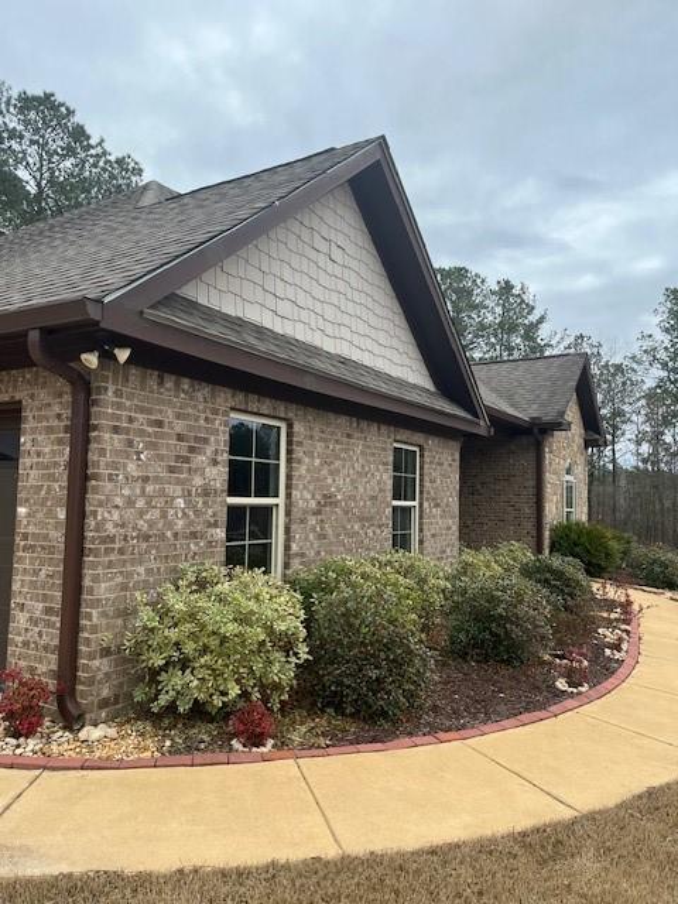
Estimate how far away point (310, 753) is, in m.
4.668
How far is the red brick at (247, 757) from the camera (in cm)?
453.1
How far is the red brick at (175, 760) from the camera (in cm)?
446.1
